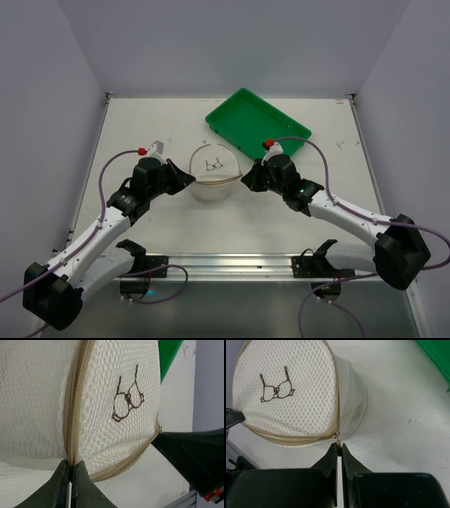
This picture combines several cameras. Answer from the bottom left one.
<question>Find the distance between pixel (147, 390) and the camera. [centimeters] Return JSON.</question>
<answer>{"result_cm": 20.8}</answer>
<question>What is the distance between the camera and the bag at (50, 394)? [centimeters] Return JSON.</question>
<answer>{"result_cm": 13.5}</answer>
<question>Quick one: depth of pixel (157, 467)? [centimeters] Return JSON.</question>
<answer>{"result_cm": 57.6}</answer>
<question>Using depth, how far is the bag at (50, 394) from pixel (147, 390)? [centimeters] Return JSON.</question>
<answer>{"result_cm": 10.2}</answer>
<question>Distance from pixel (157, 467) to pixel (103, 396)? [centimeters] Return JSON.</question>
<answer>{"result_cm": 45.9}</answer>
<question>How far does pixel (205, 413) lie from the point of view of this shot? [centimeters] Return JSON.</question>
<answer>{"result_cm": 78.6}</answer>
